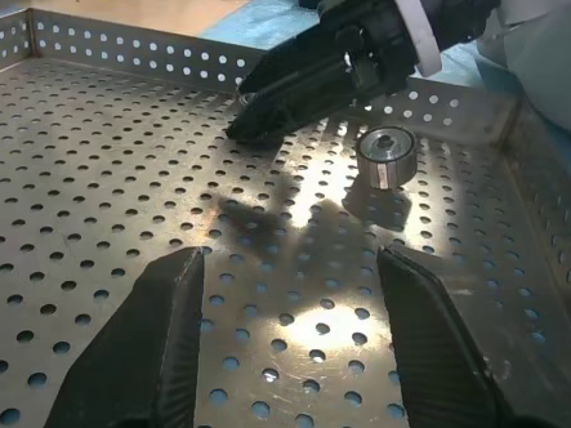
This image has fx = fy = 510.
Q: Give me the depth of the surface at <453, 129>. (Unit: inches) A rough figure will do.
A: 16 inches
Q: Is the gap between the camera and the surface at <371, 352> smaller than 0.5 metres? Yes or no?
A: yes
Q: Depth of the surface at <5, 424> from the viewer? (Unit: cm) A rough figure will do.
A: 15 centimetres
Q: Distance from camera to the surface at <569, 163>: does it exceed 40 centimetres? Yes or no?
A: no
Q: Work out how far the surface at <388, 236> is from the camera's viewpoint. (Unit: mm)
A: 270 millimetres
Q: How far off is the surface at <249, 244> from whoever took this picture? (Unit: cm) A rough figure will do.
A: 25 centimetres
